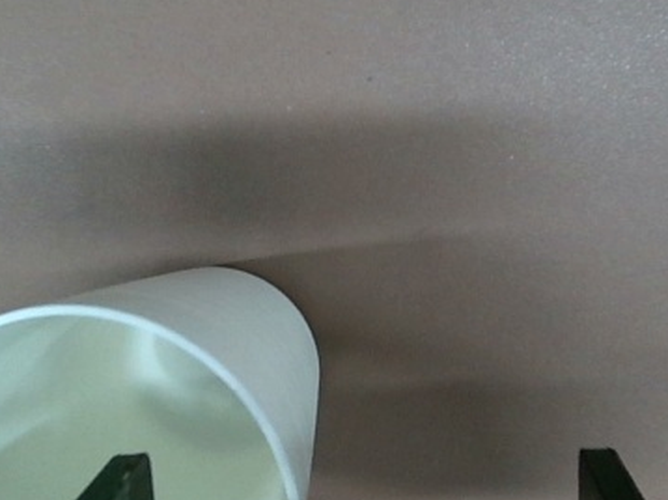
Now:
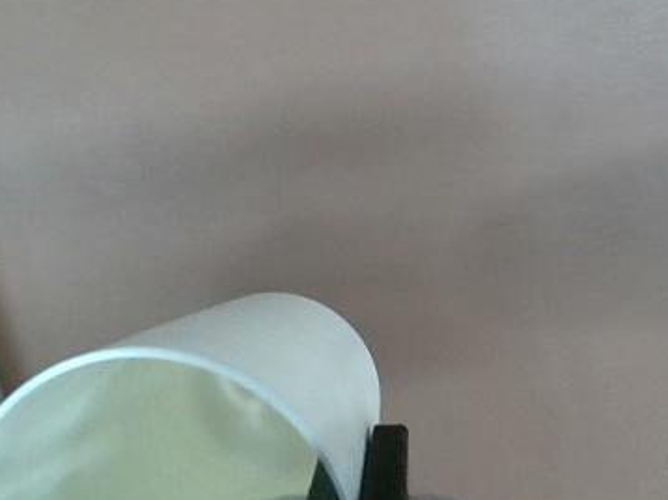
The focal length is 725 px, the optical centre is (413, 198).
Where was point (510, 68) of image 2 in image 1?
out of view
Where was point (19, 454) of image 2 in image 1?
moved
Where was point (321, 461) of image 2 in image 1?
on the gripper
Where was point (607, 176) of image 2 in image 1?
[228, 168]
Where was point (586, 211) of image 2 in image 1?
[195, 217]
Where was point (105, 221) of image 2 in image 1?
out of view
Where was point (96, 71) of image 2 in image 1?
out of view
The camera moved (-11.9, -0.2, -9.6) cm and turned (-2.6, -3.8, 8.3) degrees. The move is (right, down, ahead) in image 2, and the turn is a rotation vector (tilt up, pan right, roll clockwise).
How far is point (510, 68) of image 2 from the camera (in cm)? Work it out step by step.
Match in image 1: out of view, so can't triangulate
Estimated depth ≈ 29.5 cm
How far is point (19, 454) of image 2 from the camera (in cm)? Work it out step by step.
Match in image 1: it moved, so can't triangulate
Estimated depth ≈ 15.1 cm
